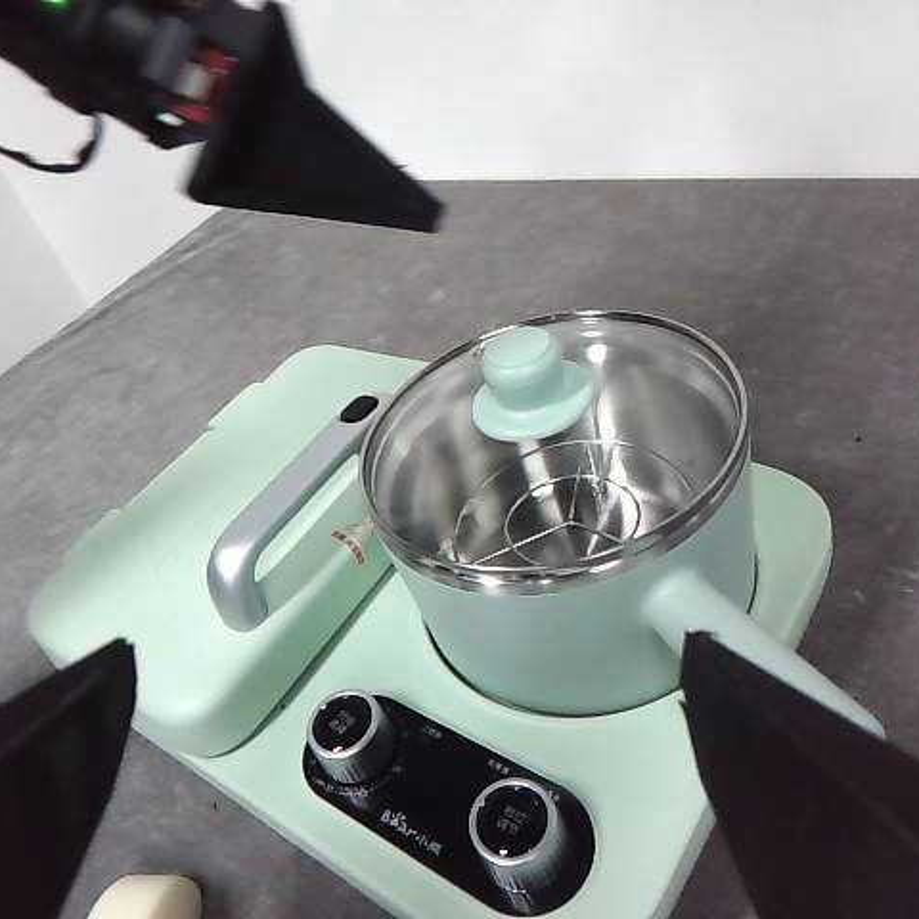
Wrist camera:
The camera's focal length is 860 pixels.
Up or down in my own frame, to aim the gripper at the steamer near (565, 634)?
Down
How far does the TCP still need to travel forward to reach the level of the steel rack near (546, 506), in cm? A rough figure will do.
24 cm
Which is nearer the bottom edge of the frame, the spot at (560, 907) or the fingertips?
The spot at (560, 907)
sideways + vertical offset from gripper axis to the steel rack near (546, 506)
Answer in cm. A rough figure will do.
Right: 6 cm; down: 8 cm
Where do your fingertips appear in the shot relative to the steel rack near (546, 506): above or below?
Below
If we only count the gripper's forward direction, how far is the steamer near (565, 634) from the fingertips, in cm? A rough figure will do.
17 cm
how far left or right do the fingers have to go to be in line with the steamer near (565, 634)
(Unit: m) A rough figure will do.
Right: 0.06 m
